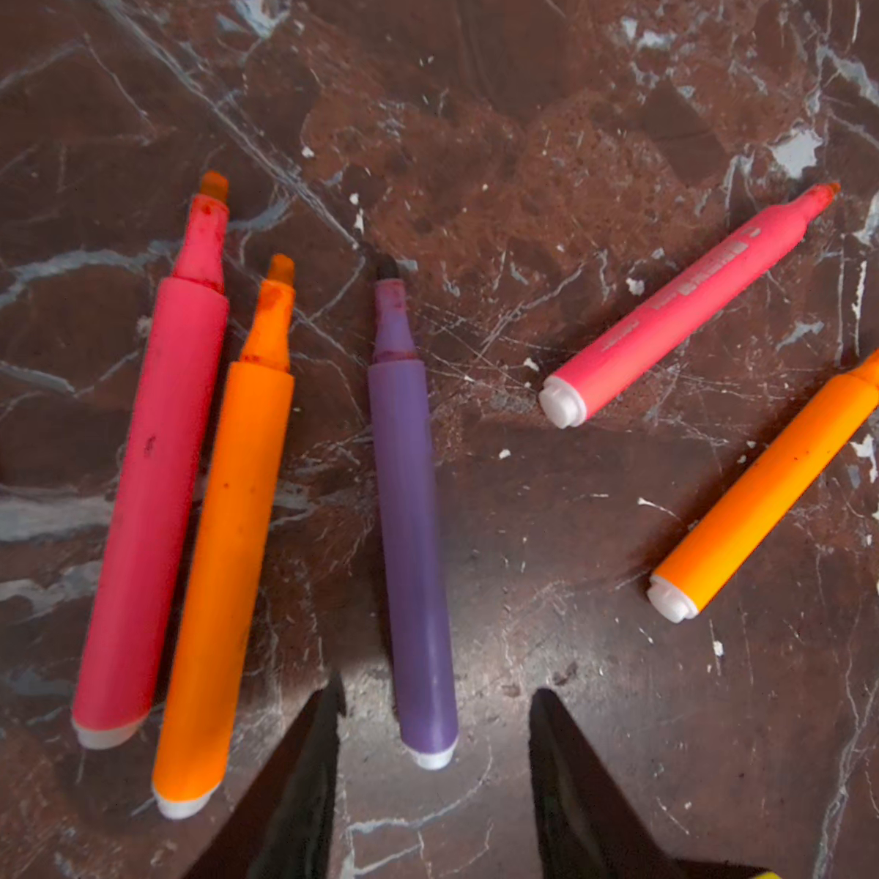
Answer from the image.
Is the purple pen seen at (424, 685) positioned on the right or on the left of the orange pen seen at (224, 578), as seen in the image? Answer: Right.
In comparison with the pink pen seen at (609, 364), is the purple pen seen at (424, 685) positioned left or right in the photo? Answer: Left.
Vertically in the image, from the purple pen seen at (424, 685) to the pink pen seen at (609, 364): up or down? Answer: Up.
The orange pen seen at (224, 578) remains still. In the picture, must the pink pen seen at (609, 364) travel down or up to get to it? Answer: Down.
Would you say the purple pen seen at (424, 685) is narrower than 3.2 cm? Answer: Yes.
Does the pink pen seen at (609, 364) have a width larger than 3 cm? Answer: No.
